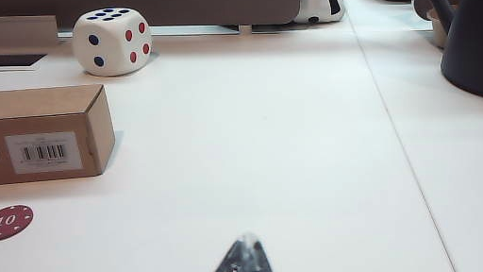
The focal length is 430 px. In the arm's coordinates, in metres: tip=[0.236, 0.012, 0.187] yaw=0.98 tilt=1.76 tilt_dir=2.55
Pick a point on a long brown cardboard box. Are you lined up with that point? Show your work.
Long brown cardboard box: pixel (42, 129)
Going straight down, the gripper lands: below the image
Offset right in the image ≈ -0.218 m
Offset up in the image ≈ 0.259 m
Image right, in the arm's axes = (cos(yaw), sin(yaw)) = (cos(0.98), sin(0.98)) = (0.557, 0.830)
Image up, in the arm's axes = (-sin(yaw), cos(yaw)) = (-0.830, 0.557)
Move = offset right × image right + offset up × image up = -0.218 × (0.557, 0.830) + 0.259 × (-0.830, 0.557) = (-0.336, -0.037) m
Target = tip + move = (0.236, 0.012) + (-0.336, -0.037) = (-0.100, -0.025) m
Distance to move = √((-0.336)² + (-0.037)²) = 0.338 m
Lined up (within 0.02 m)? 0.338 ≥ 0.02, so no
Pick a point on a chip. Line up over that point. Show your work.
Chip: pixel (6, 223)
Going straight down, the gripper lands: below the image
Offset right in the image ≈ -0.230 m
Offset up in the image ≈ 0.202 m
Image right, in the arm's axes = (cos(yaw), sin(yaw)) = (cos(0.98), sin(0.98)) = (0.557, 0.830)
Image up, in the arm's axes = (-sin(yaw), cos(yaw)) = (-0.830, 0.557)
Move = offset right × image right + offset up × image up = -0.230 × (0.557, 0.830) + 0.202 × (-0.830, 0.557) = (-0.296, -0.078) m
Target = tip + move = (0.236, 0.012) + (-0.296, -0.078) = (-0.060, -0.066) m
Distance to move = √((-0.296)² + (-0.078)²) = 0.306 m
Already lined up (within 0.02 m)? 0.306 ≥ 0.02, so no
